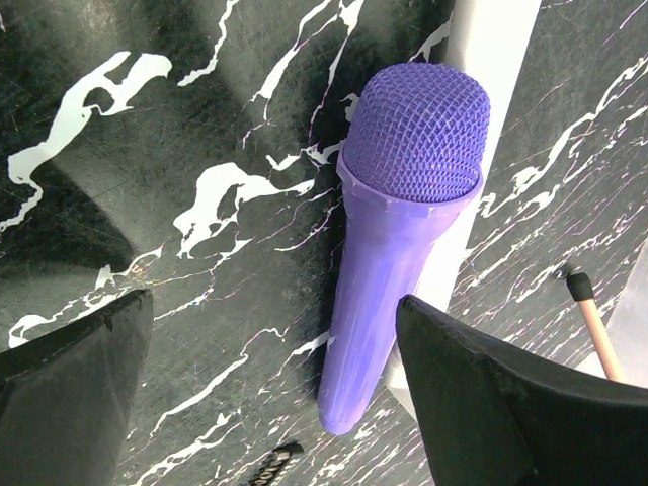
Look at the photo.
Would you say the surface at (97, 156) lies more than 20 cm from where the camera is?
No.

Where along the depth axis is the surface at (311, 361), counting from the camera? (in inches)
10.3 in.

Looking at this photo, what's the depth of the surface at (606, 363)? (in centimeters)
43.7 cm.

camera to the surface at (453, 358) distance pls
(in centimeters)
10.4 cm.

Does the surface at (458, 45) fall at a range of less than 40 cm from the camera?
Yes.

